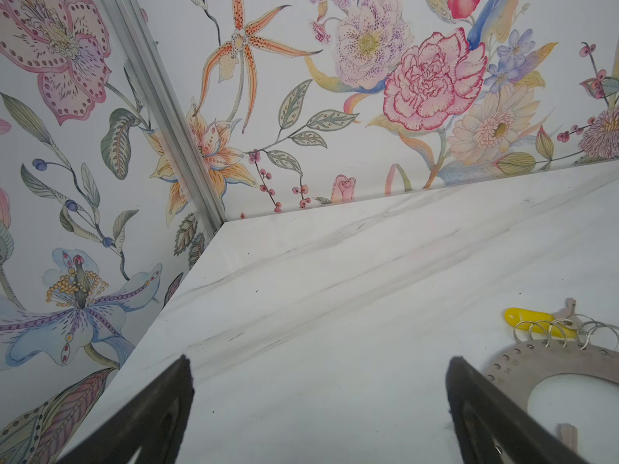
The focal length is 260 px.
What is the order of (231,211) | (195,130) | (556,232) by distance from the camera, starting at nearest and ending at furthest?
(556,232)
(195,130)
(231,211)

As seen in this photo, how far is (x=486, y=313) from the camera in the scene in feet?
0.781

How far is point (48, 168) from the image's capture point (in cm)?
30.0

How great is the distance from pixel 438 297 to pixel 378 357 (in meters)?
0.089

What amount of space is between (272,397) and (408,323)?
0.138 meters

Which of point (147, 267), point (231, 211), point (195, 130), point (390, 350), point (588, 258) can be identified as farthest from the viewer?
point (231, 211)

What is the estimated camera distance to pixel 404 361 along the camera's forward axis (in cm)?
22.2

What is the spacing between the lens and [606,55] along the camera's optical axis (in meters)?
0.359

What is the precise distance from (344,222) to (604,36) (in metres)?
0.449

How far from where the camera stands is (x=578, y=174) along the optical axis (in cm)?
38.0

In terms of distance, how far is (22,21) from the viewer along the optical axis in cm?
28.7

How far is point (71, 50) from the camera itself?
1.092 ft

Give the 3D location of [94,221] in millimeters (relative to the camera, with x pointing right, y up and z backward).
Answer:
(-273, 13, -343)

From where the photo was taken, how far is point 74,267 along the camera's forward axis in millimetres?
316

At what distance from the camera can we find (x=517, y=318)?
22.7 cm

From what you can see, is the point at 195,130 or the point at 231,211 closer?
the point at 195,130

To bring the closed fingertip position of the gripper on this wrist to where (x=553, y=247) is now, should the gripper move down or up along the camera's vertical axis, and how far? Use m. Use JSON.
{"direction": "up", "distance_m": 0.032}

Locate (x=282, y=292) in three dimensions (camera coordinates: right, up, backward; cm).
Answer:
(-3.2, -6.9, -32.7)

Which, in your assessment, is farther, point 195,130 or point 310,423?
point 195,130

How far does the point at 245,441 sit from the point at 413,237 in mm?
281

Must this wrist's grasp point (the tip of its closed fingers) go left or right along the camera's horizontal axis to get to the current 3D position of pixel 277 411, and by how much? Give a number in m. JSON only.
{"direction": "left", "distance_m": 0.028}

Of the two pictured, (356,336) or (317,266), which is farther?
(317,266)

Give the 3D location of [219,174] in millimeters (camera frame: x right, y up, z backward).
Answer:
(-180, 109, -532)

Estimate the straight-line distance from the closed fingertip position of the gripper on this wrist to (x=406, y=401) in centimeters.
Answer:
14.2

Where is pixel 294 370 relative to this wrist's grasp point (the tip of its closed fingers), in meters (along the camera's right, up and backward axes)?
(-0.016, -0.068, -0.144)

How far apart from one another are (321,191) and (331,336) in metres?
0.317

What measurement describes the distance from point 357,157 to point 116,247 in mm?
399
